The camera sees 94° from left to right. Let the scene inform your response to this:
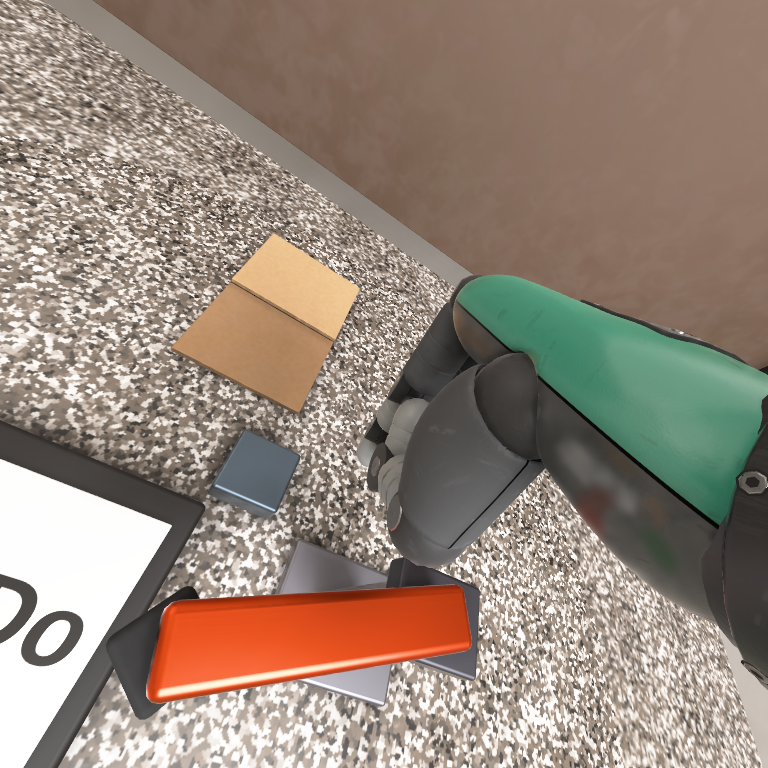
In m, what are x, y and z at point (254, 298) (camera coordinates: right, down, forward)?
(-0.134, -0.088, 0.369)

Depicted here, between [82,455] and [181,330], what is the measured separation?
13.2 cm

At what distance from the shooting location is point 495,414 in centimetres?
9.3

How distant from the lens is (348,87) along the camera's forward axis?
0.525m

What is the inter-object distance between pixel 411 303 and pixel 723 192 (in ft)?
1.570

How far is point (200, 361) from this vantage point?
306 mm

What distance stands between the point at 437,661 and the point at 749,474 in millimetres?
160

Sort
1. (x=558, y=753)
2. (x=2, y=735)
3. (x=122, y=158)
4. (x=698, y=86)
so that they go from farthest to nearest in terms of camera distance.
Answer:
1. (x=698, y=86)
2. (x=122, y=158)
3. (x=558, y=753)
4. (x=2, y=735)

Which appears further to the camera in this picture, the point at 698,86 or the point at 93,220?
the point at 698,86

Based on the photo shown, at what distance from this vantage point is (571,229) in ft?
1.963

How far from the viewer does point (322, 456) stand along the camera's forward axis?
32.7 centimetres

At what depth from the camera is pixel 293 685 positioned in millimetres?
236

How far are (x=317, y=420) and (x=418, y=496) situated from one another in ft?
0.796

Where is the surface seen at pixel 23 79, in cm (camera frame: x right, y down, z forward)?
(-36.8, -31.1, 36.5)

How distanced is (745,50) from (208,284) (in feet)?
2.177

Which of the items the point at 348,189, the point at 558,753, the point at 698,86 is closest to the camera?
the point at 558,753

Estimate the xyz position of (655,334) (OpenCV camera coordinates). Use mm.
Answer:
(61, -11, 80)

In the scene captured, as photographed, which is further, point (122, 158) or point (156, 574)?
point (122, 158)

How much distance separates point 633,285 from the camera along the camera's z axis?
2.110 ft

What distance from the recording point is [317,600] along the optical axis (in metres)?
0.129

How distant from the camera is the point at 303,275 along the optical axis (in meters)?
0.414

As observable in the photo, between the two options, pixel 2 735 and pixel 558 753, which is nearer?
pixel 2 735

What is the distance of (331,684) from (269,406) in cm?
21.1
